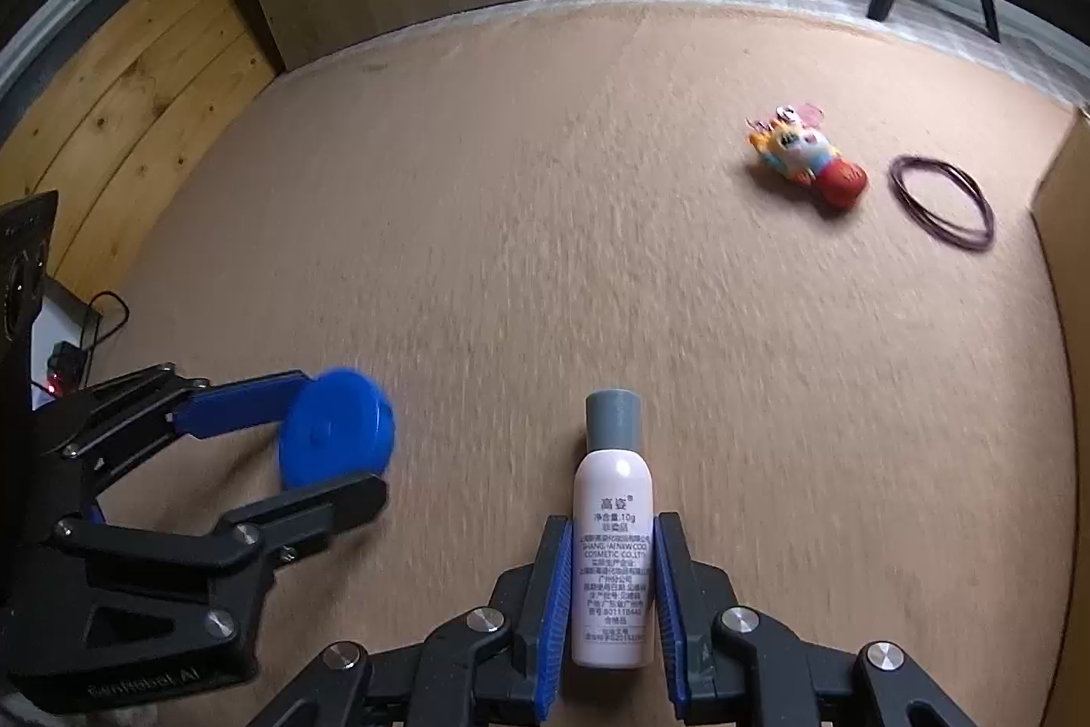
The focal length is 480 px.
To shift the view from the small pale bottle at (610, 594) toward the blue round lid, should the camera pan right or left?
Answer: left
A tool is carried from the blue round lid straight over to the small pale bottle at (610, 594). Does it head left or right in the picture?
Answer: right
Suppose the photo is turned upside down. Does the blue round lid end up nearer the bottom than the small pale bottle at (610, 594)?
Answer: yes
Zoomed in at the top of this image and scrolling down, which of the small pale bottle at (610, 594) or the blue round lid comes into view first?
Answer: the blue round lid
